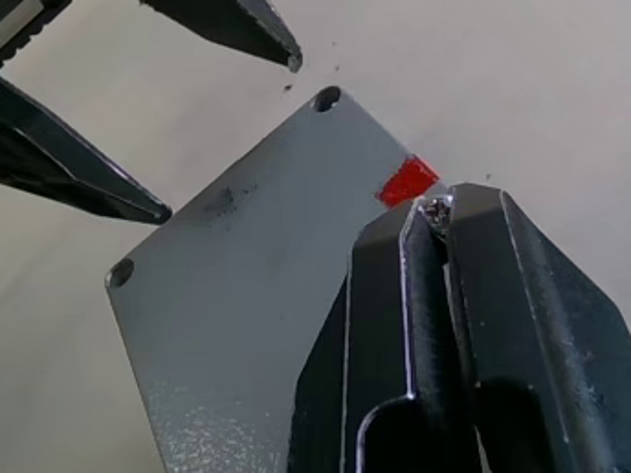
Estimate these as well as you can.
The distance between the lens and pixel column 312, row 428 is 2.6 in.
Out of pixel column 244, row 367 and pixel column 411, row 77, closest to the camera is pixel column 244, row 367.
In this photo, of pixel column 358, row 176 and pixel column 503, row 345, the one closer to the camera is pixel column 503, row 345.
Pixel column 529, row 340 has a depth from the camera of 2.5 in.
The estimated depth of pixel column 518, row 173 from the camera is 7.2 in.
